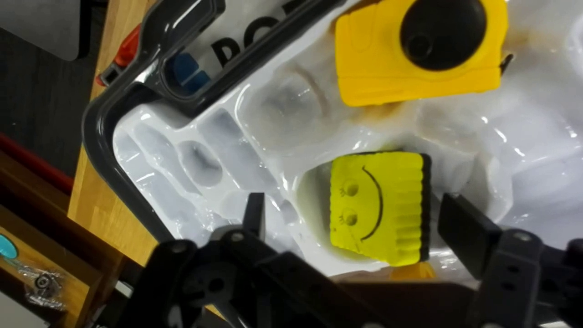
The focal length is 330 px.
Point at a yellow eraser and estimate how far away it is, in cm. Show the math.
Pixel: (379, 180)
Edges: (378, 259), (381, 152)
Apparent size = √((381 - 378)² + (259 - 152)²) = 107 px
Real size ≈ 4.6 cm
Distance from the camera = focal length × real size / apparent size = 330 × 4.6 / 107 = 14.2 cm
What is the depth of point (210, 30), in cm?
18.0
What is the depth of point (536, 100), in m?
0.140
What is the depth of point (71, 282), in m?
1.358
